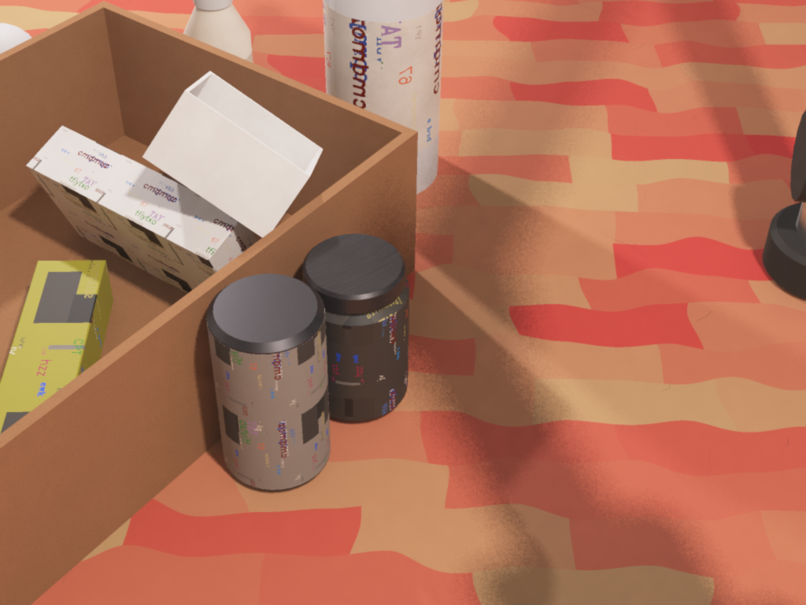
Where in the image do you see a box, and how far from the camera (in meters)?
[138,211], 0.809 meters

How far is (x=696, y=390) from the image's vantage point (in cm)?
81.3

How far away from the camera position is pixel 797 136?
86.7 centimetres

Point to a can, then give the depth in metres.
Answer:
(271, 380), 0.678 metres

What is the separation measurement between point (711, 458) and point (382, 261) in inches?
9.45

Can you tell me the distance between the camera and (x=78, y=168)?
83.9 centimetres

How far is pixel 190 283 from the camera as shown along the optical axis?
84.9 centimetres

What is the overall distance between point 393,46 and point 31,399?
351 millimetres

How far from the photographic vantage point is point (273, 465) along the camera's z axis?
0.725m

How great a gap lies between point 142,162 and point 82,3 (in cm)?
29.0

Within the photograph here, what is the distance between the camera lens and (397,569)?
2.307 ft

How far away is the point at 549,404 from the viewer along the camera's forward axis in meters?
0.802

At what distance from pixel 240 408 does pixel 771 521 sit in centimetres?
32.0

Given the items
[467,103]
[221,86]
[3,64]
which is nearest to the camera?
[221,86]

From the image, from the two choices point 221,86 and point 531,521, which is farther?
point 221,86

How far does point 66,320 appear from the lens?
31.14 inches

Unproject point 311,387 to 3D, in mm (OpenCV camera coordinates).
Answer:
(-52, 48, 698)

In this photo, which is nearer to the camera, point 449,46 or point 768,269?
point 768,269

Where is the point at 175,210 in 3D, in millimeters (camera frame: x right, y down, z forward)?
(-148, -60, 803)
